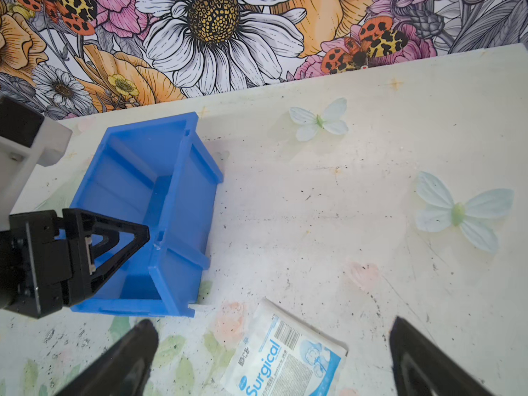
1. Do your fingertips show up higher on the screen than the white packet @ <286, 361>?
yes
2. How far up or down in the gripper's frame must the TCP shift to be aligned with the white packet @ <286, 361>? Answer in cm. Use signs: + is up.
-18.6
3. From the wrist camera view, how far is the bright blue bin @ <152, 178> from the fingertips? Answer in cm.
41.2
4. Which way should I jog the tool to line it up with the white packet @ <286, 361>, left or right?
right
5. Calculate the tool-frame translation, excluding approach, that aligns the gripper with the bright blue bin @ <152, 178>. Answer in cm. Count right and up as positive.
[-21.5, -8.5]
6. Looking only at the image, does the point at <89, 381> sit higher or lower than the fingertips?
lower
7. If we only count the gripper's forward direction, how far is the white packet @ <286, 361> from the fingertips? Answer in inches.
3.8
